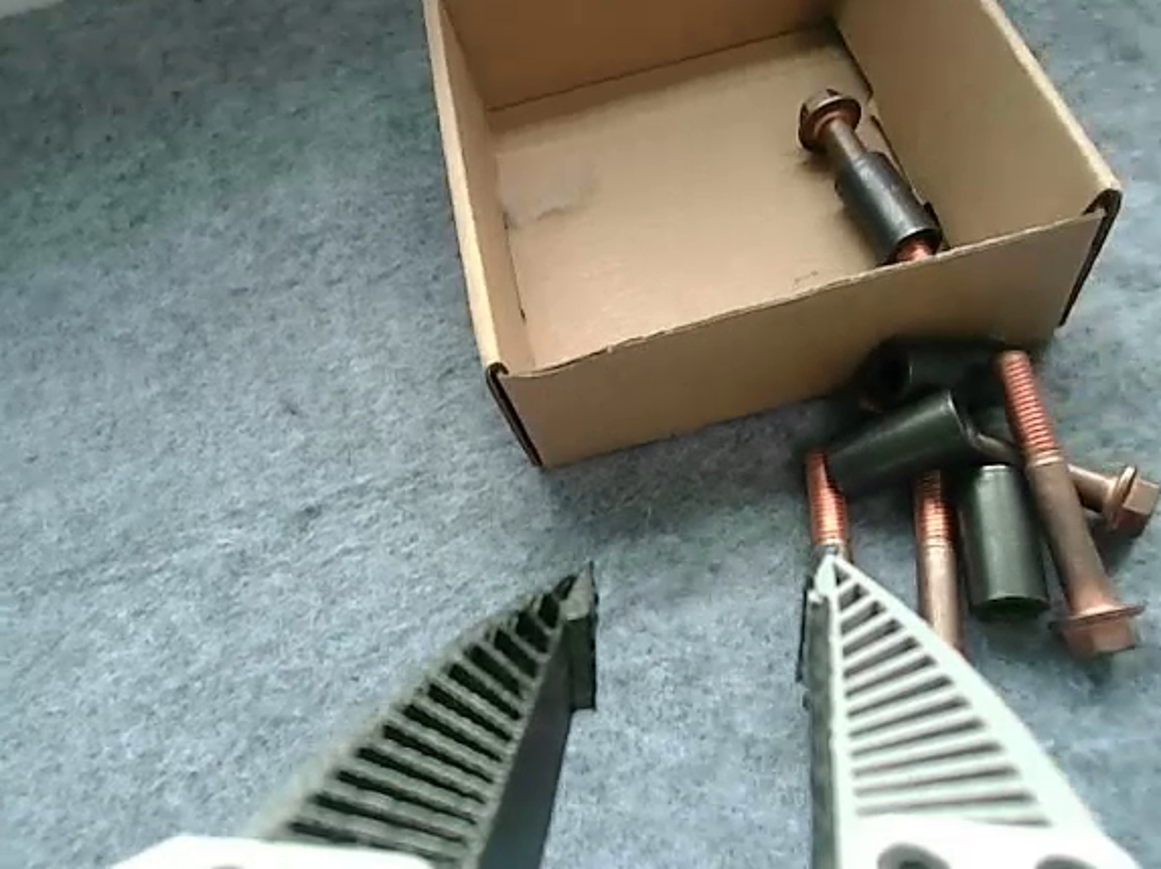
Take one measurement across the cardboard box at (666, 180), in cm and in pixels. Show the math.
Actual span ≈ 14.9 cm
Edges: (458, 233), (1049, 83)
Apparent span = √((1049 - 458)² + (233 - 83)²) = 610 px
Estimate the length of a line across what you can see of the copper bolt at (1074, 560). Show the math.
Actual span ≈ 5.9 cm
Edges: (1007, 411), (1115, 651)
Apparent span = √((1115 - 1007)² + (651 - 411)²) = 263 px
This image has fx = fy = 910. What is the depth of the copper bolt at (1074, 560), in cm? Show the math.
Depth = focal length · actual span / apparent span = 910 · 5.9 / 263 = 20.4 cm
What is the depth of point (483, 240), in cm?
23.7
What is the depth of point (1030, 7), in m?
0.313
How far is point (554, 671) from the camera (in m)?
0.113
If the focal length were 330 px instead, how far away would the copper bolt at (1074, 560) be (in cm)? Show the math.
Depth = focal length · actual span / apparent span = 330 · 5.9 / 263 = 7.4 cm
